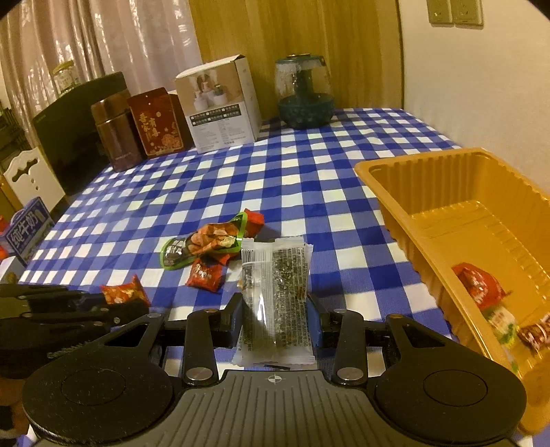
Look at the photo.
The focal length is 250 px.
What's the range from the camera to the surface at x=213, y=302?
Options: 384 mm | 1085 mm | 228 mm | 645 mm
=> 228 mm
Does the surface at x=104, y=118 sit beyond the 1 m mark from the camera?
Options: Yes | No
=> No
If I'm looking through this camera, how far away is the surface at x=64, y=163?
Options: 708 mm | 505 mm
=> 708 mm
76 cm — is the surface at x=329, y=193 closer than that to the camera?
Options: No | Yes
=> Yes
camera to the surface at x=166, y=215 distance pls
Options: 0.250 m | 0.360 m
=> 0.360 m
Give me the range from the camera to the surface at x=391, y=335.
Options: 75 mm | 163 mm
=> 75 mm
